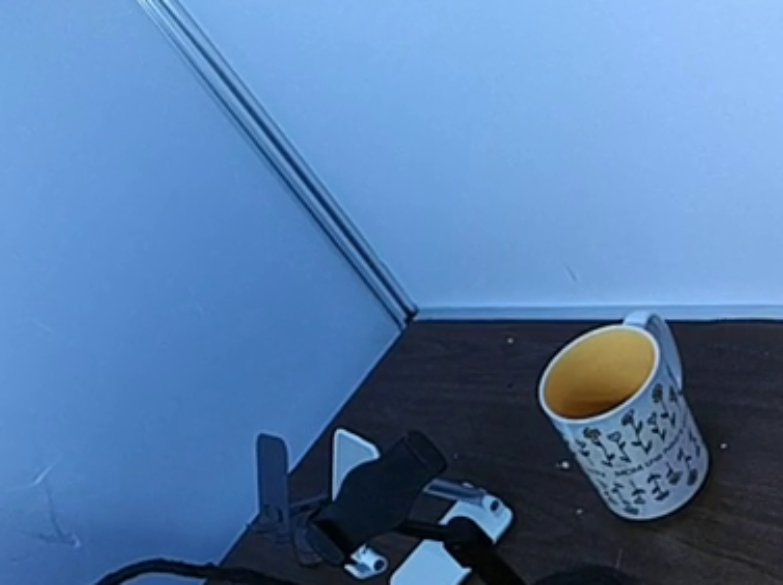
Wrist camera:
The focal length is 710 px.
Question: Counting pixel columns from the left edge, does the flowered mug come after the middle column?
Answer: yes

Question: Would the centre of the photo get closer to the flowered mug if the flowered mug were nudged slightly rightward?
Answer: no

